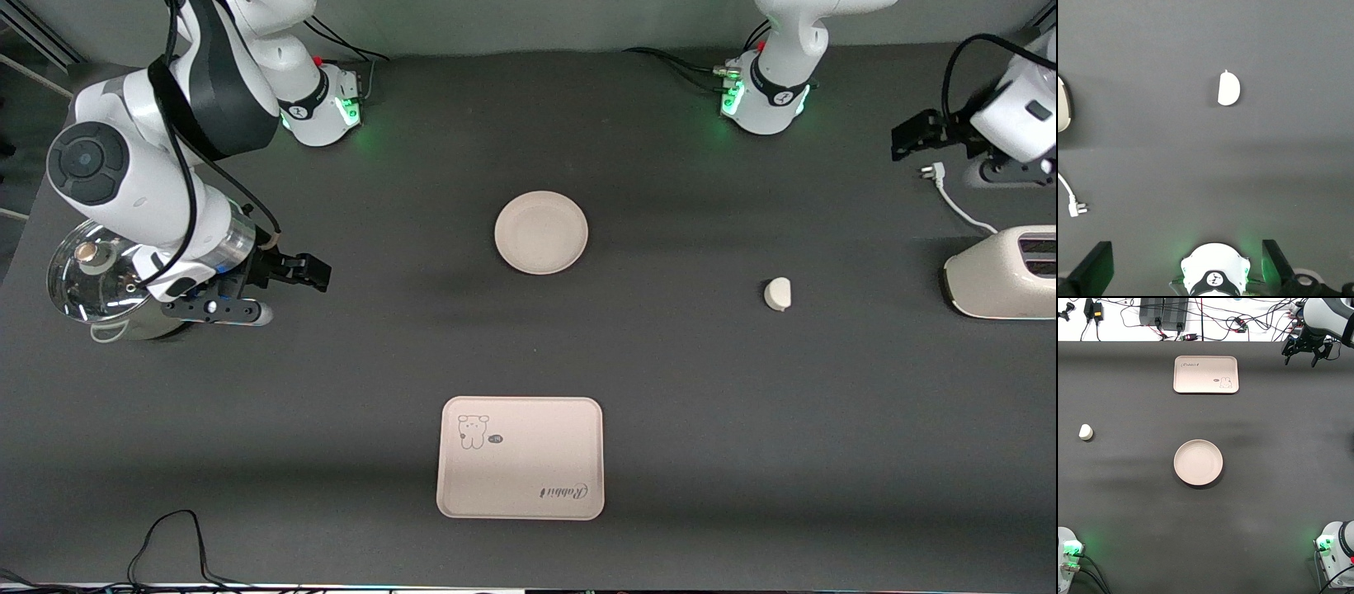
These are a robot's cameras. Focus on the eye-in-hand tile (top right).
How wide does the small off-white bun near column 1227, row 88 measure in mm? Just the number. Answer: 44
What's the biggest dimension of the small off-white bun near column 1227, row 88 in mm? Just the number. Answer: 67
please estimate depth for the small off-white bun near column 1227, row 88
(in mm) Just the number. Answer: 508
